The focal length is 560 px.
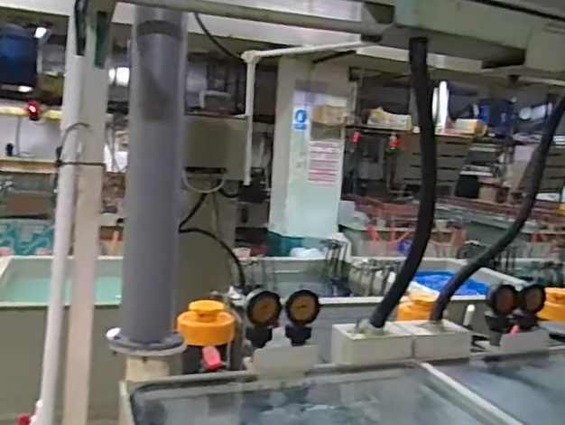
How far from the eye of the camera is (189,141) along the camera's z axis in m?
2.07

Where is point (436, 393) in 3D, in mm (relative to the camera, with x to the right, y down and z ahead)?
(320, 376, 1161)

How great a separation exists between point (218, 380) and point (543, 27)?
100.1 cm

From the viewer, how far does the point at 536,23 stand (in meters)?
1.17

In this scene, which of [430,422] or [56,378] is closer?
[56,378]

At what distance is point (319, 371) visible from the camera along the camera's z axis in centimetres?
121.8

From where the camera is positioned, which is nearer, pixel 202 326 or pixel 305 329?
pixel 305 329

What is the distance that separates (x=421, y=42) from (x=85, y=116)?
2.155 feet

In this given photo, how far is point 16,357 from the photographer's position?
2.16m

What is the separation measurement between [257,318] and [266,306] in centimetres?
3.1

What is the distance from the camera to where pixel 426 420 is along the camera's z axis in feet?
3.84

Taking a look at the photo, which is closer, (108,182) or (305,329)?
(108,182)

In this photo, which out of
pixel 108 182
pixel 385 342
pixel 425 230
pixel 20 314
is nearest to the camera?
pixel 108 182

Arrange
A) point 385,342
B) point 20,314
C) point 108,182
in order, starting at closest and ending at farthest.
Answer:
point 108,182, point 385,342, point 20,314

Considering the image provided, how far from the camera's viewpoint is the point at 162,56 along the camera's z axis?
3.687 feet

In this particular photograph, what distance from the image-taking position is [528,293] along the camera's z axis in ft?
4.58

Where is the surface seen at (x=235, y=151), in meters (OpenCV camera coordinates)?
(-0.184, -0.237, 2.174)

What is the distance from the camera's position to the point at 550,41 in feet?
3.94

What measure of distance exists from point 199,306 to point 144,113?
0.50 m

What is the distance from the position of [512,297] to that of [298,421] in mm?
686

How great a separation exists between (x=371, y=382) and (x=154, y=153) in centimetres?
67.4

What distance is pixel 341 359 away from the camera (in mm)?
1256

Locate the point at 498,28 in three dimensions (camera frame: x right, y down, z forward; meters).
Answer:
(0.459, -0.390, 1.187)
